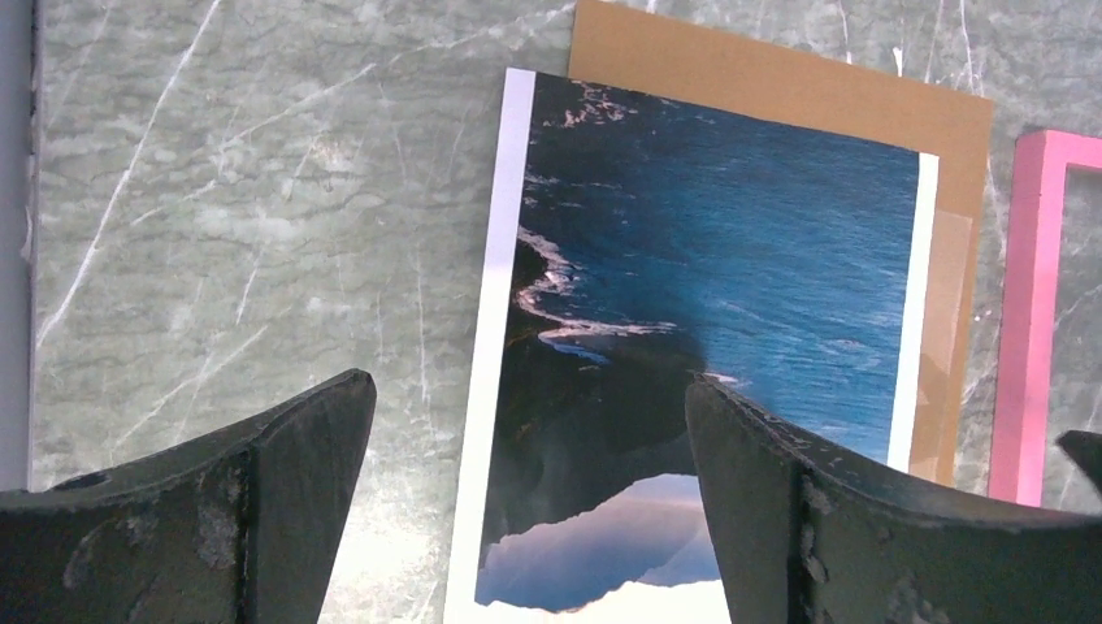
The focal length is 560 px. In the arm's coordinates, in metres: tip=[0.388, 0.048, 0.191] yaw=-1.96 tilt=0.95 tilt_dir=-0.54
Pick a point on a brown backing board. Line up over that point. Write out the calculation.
Brown backing board: pixel (655, 55)
Where the gripper would land: (477, 359)
Offset right in the picture ≈ 0.104 m
Offset up in the picture ≈ 0.185 m
Picture right, in the arm's axes = (cos(yaw), sin(yaw)) = (cos(-1.96), sin(-1.96)) = (-0.379, -0.925)
Picture up, in the arm's axes = (-sin(yaw), cos(yaw)) = (0.925, -0.379)
Move = offset right × picture right + offset up × picture up = 0.104 × (-0.379, -0.925) + 0.185 × (0.925, -0.379) = (0.132, -0.166) m
New position = tip + move = (0.388, 0.048) + (0.132, -0.166) = (0.520, -0.118) m
Distance to move = √(0.132² + (-0.166)²) = 0.212 m
Lined up before moving (within 0.02 m)? 0.212 ≥ 0.02, so no
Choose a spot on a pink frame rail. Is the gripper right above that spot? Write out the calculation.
Pink frame rail: pixel (1050, 152)
Where the gripper would land: (477, 359)
Offset right in the picture ≈ 0.391 m
Offset up in the picture ≈ 0.143 m
Picture right, in the arm's axes = (cos(yaw), sin(yaw)) = (cos(-1.96), sin(-1.96)) = (-0.379, -0.925)
Picture up, in the arm's axes = (-sin(yaw), cos(yaw)) = (0.925, -0.379)
Move = offset right × picture right + offset up × picture up = 0.391 × (-0.379, -0.925) + 0.143 × (0.925, -0.379) = (-0.016, -0.416) m
New position = tip + move = (0.388, 0.048) + (-0.016, -0.416) = (0.372, -0.368) m
Distance to move = √((-0.016)² + (-0.416)²) = 0.416 m
Lined up (within 0.02 m)? 0.416 ≥ 0.02, so no
